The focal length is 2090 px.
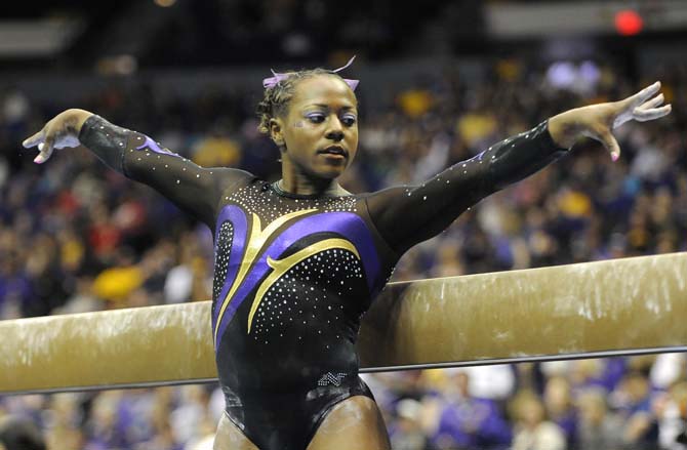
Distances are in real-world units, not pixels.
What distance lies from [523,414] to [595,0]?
18658 millimetres

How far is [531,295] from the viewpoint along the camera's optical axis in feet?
17.6

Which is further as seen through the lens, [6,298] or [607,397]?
[6,298]

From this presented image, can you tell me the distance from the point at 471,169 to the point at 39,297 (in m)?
15.7

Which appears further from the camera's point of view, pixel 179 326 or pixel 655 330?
pixel 179 326

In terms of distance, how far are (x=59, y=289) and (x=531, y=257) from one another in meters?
6.14

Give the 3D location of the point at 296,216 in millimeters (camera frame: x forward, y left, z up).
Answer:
(5297, 118, 21)

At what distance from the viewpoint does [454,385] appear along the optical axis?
1270cm

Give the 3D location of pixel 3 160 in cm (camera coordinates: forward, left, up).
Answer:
(2602, 423, 80)

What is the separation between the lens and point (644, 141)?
1970cm

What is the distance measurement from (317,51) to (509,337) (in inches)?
982

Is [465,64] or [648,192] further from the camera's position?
[465,64]

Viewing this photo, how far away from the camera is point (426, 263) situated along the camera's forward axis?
17.2 m

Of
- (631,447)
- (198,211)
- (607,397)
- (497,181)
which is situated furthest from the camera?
(607,397)

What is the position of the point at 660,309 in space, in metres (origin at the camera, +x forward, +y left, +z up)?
(5.05, -0.77, -0.20)

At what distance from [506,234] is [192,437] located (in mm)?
4652

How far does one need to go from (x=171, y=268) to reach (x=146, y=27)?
14269 mm

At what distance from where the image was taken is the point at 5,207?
24.0 meters

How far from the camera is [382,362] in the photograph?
572 centimetres

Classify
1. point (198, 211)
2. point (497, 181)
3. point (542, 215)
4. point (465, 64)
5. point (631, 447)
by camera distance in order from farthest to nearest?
point (465, 64)
point (542, 215)
point (631, 447)
point (198, 211)
point (497, 181)

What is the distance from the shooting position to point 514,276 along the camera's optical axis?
5445 millimetres

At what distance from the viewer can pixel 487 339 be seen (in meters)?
5.47

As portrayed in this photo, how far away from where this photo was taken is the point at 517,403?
1212 cm
